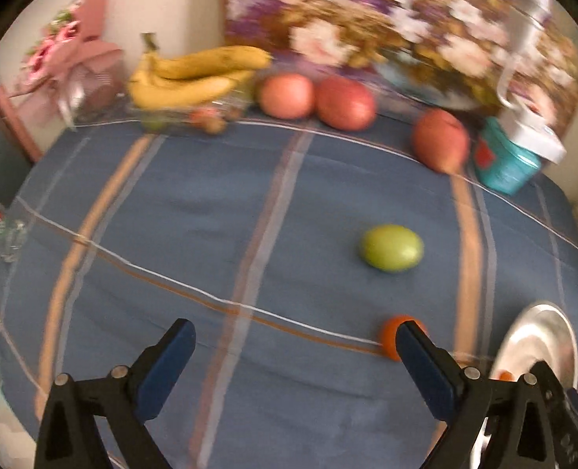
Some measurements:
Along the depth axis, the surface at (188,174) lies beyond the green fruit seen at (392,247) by 8 centimetres.
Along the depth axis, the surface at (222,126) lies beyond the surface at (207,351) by 11 centimetres.
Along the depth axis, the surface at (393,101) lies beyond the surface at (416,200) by 6 centimetres.
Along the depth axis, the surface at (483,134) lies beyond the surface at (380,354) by 7 centimetres.
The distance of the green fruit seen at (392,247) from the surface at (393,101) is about 24 centimetres.
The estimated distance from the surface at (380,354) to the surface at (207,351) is 14 centimetres.
